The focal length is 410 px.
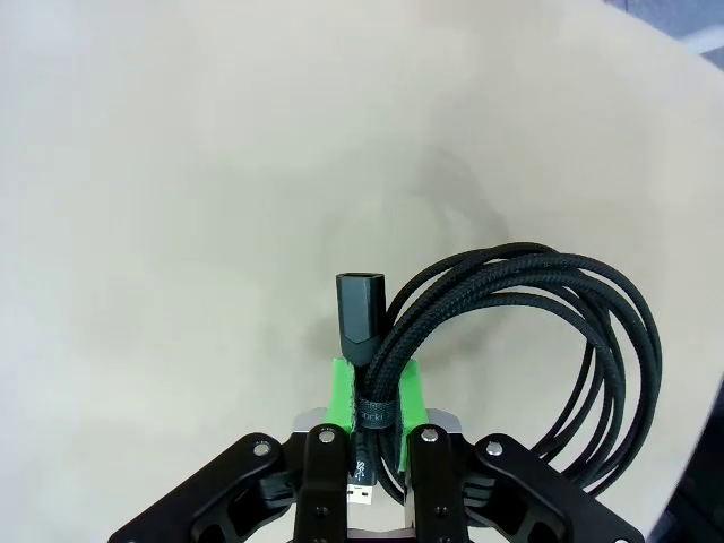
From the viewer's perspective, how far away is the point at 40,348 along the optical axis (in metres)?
0.216

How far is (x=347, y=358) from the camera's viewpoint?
0.458 feet

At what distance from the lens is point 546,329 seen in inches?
8.88

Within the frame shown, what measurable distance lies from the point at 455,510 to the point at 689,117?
0.290 m

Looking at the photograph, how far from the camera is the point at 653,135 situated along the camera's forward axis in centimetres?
20.6

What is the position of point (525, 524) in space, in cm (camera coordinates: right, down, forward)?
(3.9, 5.9, 8.2)

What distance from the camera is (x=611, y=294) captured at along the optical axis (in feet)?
0.414

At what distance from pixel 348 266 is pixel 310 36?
0.125 metres

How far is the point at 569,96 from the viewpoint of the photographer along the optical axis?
0.200 m

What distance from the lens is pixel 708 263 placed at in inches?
8.81

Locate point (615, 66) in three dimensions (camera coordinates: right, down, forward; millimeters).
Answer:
(155, -132, 197)

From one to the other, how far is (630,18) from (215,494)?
1.065ft

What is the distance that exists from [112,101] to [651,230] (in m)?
0.335

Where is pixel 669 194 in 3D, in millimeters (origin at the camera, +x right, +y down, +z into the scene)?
(199, -56, 213)

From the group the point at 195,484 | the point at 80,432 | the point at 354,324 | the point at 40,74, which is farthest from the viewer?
the point at 80,432

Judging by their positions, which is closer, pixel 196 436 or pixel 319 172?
pixel 319 172

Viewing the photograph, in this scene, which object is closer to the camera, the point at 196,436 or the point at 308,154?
the point at 308,154

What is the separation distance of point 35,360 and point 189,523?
0.237 m

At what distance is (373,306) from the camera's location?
0.135 m

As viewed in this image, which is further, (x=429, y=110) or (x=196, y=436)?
(x=196, y=436)

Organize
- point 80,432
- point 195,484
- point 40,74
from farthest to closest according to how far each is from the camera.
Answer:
point 80,432
point 40,74
point 195,484

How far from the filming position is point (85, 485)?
23.7 cm

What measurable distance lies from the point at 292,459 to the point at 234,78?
0.186m
